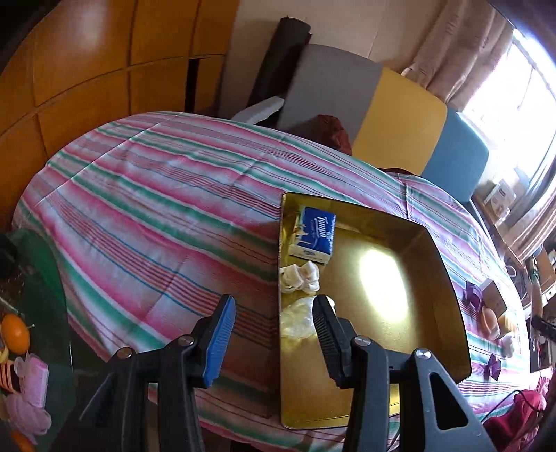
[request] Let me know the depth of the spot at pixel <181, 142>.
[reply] It's about 411 mm away.
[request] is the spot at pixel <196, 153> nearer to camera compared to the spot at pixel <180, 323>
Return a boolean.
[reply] False
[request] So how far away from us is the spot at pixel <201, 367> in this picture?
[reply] Around 66 mm.
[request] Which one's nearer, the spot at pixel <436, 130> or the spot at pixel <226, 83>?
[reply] Closer: the spot at pixel <436, 130>
